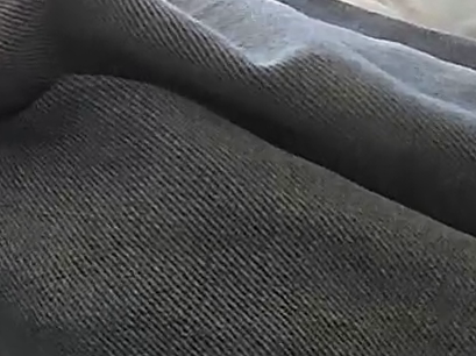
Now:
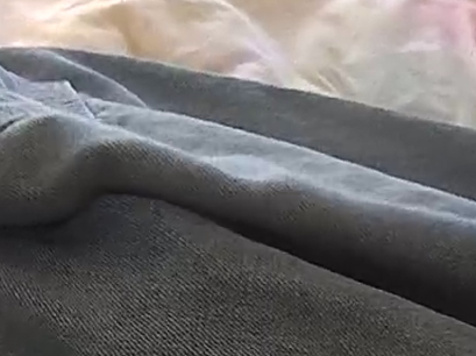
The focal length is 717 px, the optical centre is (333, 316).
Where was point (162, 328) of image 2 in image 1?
[144, 271]
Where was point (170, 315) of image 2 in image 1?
[158, 252]
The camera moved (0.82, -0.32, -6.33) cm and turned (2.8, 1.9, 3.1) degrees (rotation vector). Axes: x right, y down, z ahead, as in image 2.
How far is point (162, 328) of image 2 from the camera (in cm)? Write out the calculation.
In image 1: (144, 271)
Lens distortion: small
With the camera's turn undone = (144, 271) rotated by (-2.8, -1.9, -3.1) degrees = (117, 317)
Shift in x = 117 - 162 = -45 px
Pixels from centre = 117 - 333 = -216 px
Depth = (focal length * move right - pixels from centre * move ahead) / shift = (717 * 0.82 - (-216) * (-6.33)) / (-45) = (587.94 - 1367.28) / (-45) = -779.34 / (-45) = 17.3 cm
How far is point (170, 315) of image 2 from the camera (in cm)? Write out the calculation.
In image 1: (158, 252)
Lens distortion: small
With the camera's turn undone = (158, 252) rotated by (-2.8, -1.9, -3.1) degrees = (131, 297)
Shift in x = 131 - 170 = -39 px
Pixels from centre = 131 - 333 = -202 px
Depth = (focal length * move right - pixels from centre * move ahead) / shift = (717 * 0.82 - (-202) * (-6.33)) / (-39) = (587.94 - 1278.66) / (-39) = -690.72 / (-39) = 17.7 cm
